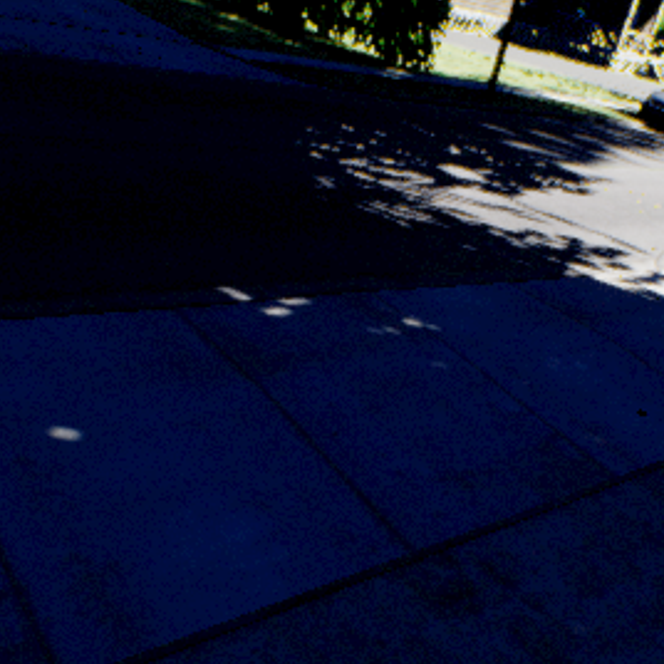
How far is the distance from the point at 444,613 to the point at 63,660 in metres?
2.00

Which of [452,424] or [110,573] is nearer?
[110,573]

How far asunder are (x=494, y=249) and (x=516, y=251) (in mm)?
349

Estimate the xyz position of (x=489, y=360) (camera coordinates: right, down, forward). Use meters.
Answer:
(1.45, 0.28, 7.20)

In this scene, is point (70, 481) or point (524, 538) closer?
point (70, 481)

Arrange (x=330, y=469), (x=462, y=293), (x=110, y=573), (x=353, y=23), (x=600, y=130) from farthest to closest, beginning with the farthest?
1. (x=353, y=23)
2. (x=600, y=130)
3. (x=462, y=293)
4. (x=330, y=469)
5. (x=110, y=573)

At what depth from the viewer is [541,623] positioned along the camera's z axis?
14.4 feet

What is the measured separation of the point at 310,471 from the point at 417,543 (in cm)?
85

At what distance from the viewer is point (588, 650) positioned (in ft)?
14.0

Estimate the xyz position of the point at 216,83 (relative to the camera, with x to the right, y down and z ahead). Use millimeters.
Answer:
(-2176, -4727, 15798)

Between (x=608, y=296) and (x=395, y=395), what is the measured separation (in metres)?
4.59

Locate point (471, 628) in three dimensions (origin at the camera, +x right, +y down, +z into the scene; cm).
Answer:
(78, 164, 423)

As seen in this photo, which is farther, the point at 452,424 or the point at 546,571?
the point at 452,424

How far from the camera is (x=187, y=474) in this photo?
4.84m

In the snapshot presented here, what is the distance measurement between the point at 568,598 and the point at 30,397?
363 cm

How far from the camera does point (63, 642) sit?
361cm

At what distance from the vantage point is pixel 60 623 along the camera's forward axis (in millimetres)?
3703

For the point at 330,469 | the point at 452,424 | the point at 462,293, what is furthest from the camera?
the point at 462,293

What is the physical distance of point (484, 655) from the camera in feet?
13.3

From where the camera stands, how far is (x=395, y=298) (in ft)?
26.5

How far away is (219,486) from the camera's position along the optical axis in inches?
189

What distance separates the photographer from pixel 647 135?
79.3 feet

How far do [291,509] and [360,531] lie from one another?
0.44 meters
